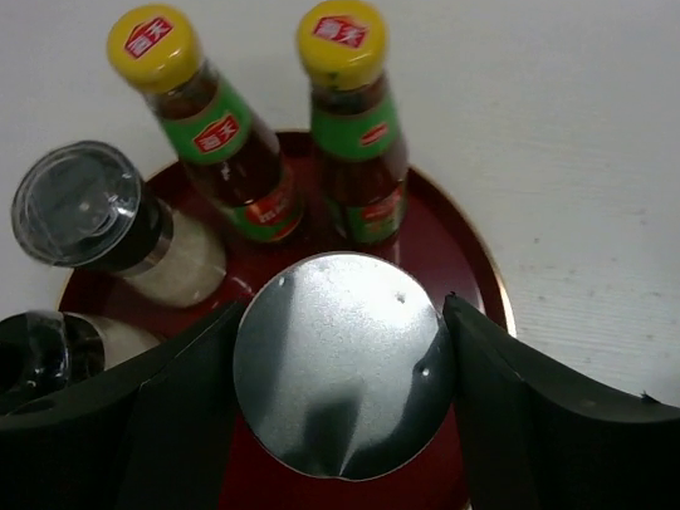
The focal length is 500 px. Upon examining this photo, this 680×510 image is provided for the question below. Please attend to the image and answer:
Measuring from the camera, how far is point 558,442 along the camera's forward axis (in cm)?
6.4

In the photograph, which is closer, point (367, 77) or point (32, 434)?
point (32, 434)

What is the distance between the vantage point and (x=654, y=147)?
13.70 inches

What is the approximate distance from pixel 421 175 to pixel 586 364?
165 mm

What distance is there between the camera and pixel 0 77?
42.9 cm

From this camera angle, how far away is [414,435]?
0.123 meters

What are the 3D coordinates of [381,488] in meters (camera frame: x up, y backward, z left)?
(-0.144, -0.306, -0.026)

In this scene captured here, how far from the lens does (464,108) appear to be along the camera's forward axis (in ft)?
1.221

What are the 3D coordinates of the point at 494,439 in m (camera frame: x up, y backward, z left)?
(-0.036, -0.095, -0.030)

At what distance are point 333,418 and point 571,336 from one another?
0.249 meters

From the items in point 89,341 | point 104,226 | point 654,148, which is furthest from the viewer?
point 654,148

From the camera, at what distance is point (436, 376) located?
0.405ft

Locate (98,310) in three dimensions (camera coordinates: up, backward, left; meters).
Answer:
(-0.039, -0.355, 0.170)

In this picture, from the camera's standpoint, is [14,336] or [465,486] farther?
[465,486]

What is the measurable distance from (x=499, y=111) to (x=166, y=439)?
1.144 feet

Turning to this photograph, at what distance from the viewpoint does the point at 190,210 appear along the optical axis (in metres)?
0.371

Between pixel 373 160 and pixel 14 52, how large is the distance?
38.7cm

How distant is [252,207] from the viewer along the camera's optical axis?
0.282 meters

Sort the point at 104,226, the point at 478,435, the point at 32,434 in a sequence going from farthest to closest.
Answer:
the point at 104,226 → the point at 478,435 → the point at 32,434

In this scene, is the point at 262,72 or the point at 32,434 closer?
the point at 32,434

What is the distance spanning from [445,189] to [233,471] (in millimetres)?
239

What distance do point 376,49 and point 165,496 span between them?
5.80 inches

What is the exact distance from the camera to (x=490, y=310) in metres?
0.318
